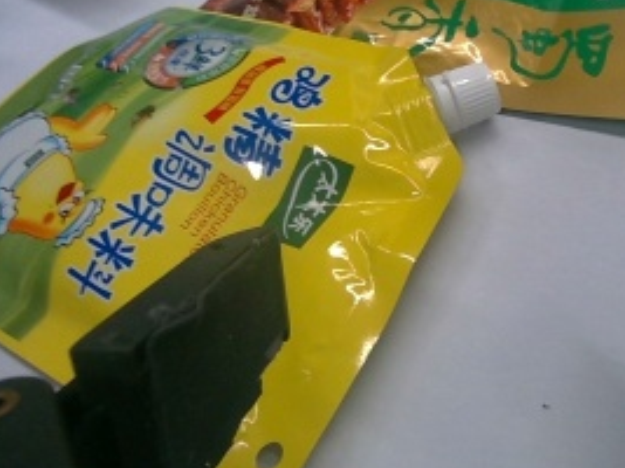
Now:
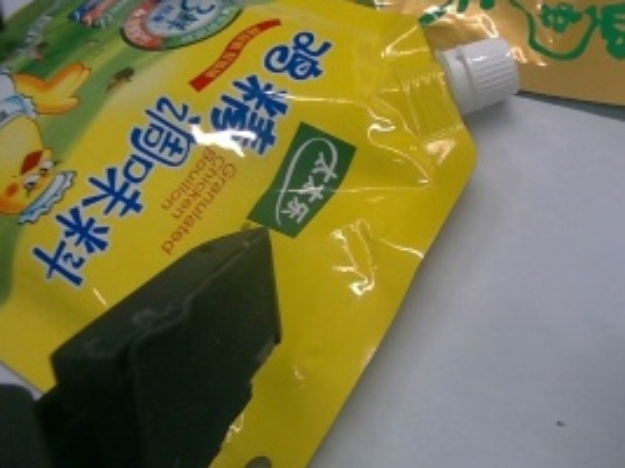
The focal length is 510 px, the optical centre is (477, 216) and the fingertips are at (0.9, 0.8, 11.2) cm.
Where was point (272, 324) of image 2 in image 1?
[281, 322]
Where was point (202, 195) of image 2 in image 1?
[217, 215]
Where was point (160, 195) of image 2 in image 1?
[179, 216]
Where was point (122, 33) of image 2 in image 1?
[144, 76]
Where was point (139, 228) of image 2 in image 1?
[161, 246]
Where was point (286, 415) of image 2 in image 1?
[294, 406]
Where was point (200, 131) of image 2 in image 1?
[215, 158]
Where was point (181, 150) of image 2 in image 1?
[197, 176]
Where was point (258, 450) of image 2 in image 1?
[270, 437]
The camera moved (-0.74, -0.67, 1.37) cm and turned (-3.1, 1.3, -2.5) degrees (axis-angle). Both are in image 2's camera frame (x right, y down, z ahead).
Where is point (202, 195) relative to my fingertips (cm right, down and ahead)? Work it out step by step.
Match in image 1: (217, 215)
Lens distortion: small
Corrected for the turn = (217, 215) rotated by (3.1, -1.3, 2.5) degrees = (203, 175)
Disparity in y = 175 - 195 = -20 px
Pixels from centre = 175 - 216 = -41 px
Depth = (focal length * move down - pixels from centre * move ahead) / disparity = (510 * (-0.67) - (-41) * 1.37) / (-20) = (-341.7 - (-56.17)) / (-20) = -285.53 / (-20) = 14.3 cm
Right of the camera = (x - centre x) * depth / focal length = (202 - 477) * 14.3 / 510 = -7.7 cm
Down from the camera = (y - centre y) * depth / focal length = (195 - 216) * 14.3 / 510 = -0.6 cm
From the fingertips = (right, down, depth) - fingertips = (-7.7, -0.6, 14.3) - (0.9, 0.8, 11.2) = (-8.6, -1.4, 3.1) cm
If I closed now, would that point be between the fingertips? no
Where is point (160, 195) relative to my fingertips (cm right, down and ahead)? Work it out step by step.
Match in image 1: (179, 216)
Lens distortion: small
Corrected for the turn = (179, 216) rotated by (3.1, -1.3, 2.5) degrees = (163, 175)
Disparity in y = 175 - 195 = -20 px
Pixels from centre = 175 - 216 = -41 px
Depth = (focal length * move down - pixels from centre * move ahead) / disparity = (510 * (-0.67) - (-41) * 1.37) / (-20) = (-341.7 - (-56.17)) / (-20) = -285.53 / (-20) = 14.3 cm
Right of the camera = (x - centre x) * depth / focal length = (160 - 477) * 14.3 / 510 = -8.9 cm
Down from the camera = (y - centre y) * depth / focal length = (195 - 216) * 14.3 / 510 = -0.6 cm
From the fingertips = (right, down, depth) - fingertips = (-8.9, -0.6, 14.3) - (0.9, 0.8, 11.2) = (-9.8, -1.4, 3.1) cm
If I closed now, would that point be between the fingertips? no
